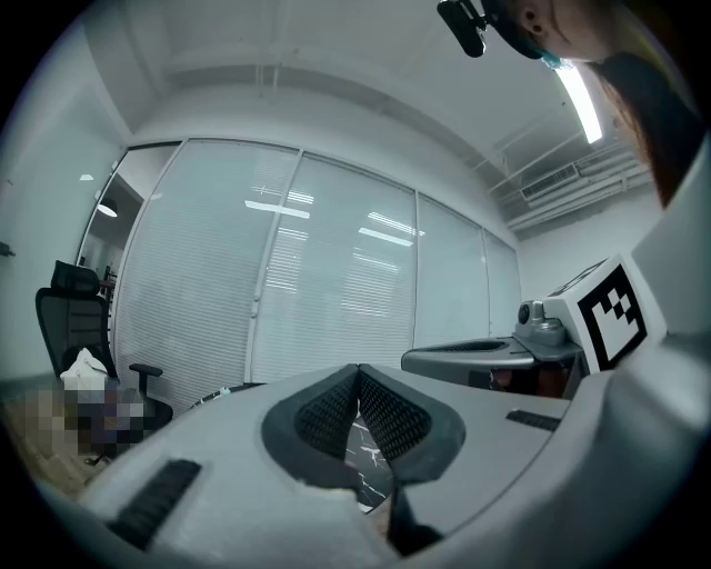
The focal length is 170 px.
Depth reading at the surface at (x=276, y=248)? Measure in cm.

96.2

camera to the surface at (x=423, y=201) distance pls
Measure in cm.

146.5

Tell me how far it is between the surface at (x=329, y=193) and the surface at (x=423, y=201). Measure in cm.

92.2

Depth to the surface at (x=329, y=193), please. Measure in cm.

114.2

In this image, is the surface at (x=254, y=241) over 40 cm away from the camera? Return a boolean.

true

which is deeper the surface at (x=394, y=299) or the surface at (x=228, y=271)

surface at (x=394, y=299)

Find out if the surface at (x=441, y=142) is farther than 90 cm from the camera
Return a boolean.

true

